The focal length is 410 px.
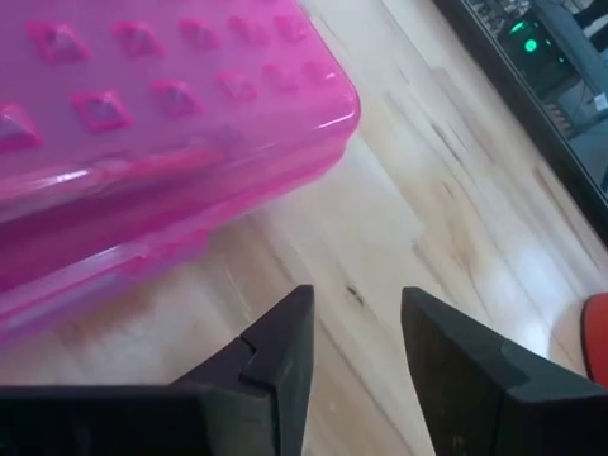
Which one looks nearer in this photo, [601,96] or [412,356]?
[412,356]

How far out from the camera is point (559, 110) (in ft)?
8.34

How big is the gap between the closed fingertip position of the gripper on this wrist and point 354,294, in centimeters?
7.3

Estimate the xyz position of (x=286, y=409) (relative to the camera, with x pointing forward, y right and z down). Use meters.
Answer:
(0.066, -0.003, 0.029)

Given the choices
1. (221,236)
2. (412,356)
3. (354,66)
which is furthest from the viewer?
(354,66)

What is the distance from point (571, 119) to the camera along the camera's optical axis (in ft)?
8.28

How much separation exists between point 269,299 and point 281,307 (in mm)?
69

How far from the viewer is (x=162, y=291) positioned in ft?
0.45

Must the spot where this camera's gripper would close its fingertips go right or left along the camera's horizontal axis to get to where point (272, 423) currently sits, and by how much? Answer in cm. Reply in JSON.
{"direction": "left", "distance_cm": 1.9}

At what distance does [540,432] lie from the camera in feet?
0.16

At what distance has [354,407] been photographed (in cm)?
15.7

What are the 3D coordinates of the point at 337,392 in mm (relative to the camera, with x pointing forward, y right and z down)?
(156, 13, 63)

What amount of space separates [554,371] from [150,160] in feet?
0.27

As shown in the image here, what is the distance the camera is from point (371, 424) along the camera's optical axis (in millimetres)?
158

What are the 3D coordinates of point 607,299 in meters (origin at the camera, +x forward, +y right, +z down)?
(0.292, 0.225, 0.053)

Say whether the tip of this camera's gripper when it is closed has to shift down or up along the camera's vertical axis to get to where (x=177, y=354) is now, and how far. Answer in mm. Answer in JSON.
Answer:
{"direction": "down", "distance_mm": 21}

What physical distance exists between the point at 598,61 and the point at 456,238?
2725 millimetres

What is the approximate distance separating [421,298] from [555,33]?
2821mm

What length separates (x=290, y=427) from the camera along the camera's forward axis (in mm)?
71

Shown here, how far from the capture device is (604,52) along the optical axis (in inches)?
89.86

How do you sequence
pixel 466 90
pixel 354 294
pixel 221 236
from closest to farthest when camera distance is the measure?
pixel 221 236 → pixel 354 294 → pixel 466 90

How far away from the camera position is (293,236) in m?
0.18

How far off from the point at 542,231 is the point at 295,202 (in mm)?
228

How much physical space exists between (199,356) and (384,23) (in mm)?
281

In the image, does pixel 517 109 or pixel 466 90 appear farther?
pixel 517 109

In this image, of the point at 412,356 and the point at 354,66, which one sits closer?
the point at 412,356

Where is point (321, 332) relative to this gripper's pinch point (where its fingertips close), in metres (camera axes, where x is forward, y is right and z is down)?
(0.055, -0.008, 0.022)
